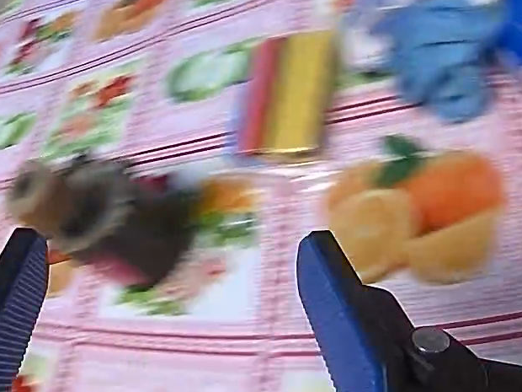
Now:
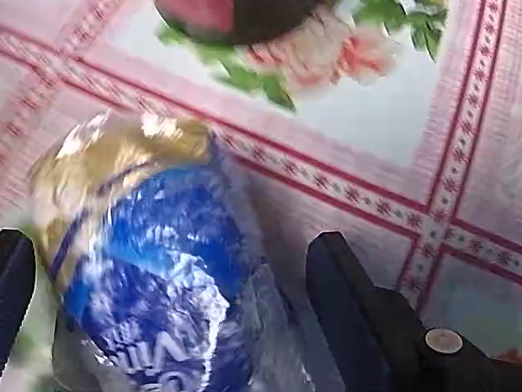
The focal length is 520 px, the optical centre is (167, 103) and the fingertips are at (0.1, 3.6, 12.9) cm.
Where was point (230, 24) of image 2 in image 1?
[145, 280]
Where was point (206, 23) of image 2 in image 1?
[136, 283]
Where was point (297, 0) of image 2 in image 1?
[168, 256]
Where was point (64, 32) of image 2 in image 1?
[73, 317]
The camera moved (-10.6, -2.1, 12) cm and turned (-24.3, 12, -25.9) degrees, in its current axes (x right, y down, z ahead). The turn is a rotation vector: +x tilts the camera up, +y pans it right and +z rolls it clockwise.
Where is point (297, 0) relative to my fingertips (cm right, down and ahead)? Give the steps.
Same point in image 1: (168, 256)
Lens distortion: small
With the camera's turn undone = (168, 256) rotated by (24.3, -12, 25.9) degrees = (43, -1)
Parallax in x = 43 − 297 = -254 px
Pixels from centre = 43 − 167 = -124 px
Depth = (focal length × move right − pixels from centre × move ahead) ÷ parallax = (520 × (-10.6) − (-124) × 12) ÷ (-254) = (-5512 − (-1488)) ÷ (-254) = -4024 ÷ (-254) = 15.8 cm
Right of the camera ≈ 4.1 cm
Down from the camera ≈ -3.3 cm
From the fingertips = (right, down, depth) − fingertips = (4.1, -3.3, 15.8) − (0.1, 3.6, 12.9) = (4.0, -6.9, 2.9) cm
Between the fingers? no
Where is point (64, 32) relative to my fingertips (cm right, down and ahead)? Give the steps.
Same point in image 1: (73, 317)
Lens distortion: too large to triangulate
Depth ≈ 17.1 cm
Right of the camera = (x − centre x) × depth ÷ focal length = (64 − 167) × 17.1 ÷ 520 = -3.4 cm
Down from the camera = (y − centre y) × depth ÷ focal length = (32 − 103) × 17.1 ÷ 520 = -2.3 cm
From the fingertips = (right, down, depth) − fingertips = (-3.4, -2.3, 17.1) − (0.1, 3.6, 12.9) = (-3.5, -5.9, 4.2) cm
Between the fingers? no
